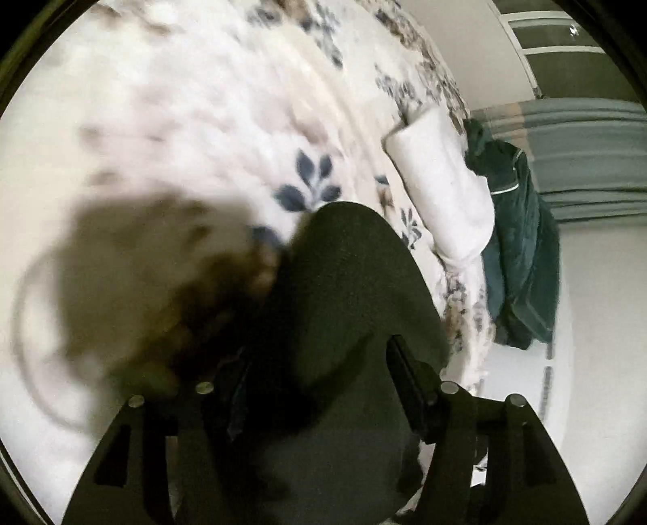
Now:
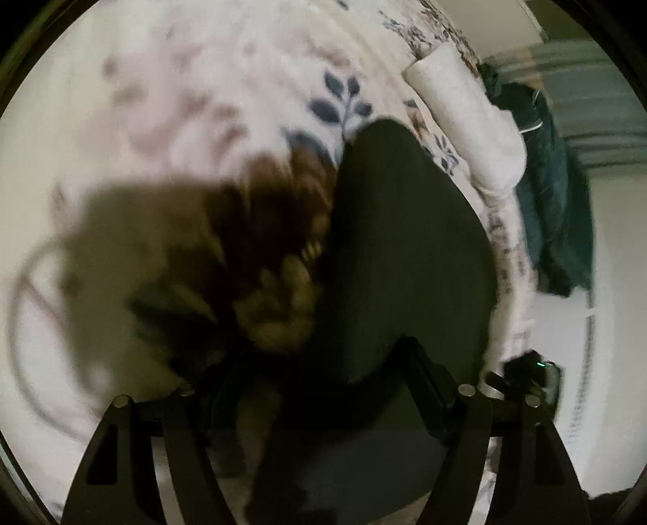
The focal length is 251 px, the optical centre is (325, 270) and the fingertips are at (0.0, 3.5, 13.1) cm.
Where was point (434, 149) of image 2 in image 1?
[397, 225]
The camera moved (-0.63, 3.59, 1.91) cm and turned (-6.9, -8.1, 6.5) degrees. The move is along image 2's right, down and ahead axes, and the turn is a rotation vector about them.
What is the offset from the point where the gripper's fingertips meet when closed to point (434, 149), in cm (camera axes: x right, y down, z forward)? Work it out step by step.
Same point in image 1: (397, 225)
Lens distortion: too large to triangulate
Depth by eye ≈ 22.6 cm
Right of the camera ≈ 11.7 cm
Down from the camera ≈ -12.9 cm
From the fingertips = (right, down, depth) - fingertips = (11.7, -12.9, 22.6) - (0.0, 3.5, 13.1) = (11.7, -16.4, 9.5) cm
Is that point where the fingertips would close? no
